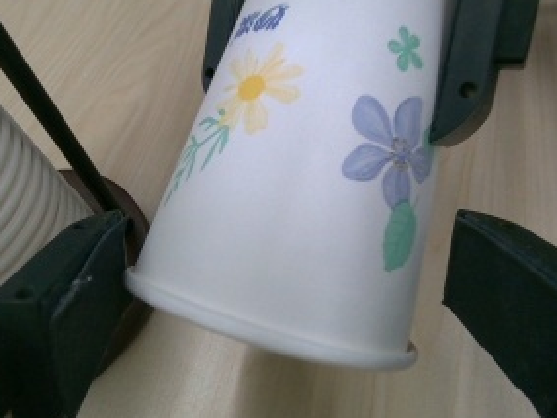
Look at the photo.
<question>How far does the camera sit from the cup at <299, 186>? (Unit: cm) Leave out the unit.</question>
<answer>7.5</answer>
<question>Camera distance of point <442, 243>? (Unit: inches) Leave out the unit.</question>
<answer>7.0</answer>
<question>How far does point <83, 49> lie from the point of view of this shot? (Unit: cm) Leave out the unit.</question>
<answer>26.9</answer>
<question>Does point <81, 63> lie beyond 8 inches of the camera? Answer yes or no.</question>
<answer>Yes.</answer>
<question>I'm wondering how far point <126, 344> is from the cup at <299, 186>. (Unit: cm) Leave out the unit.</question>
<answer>11.9</answer>
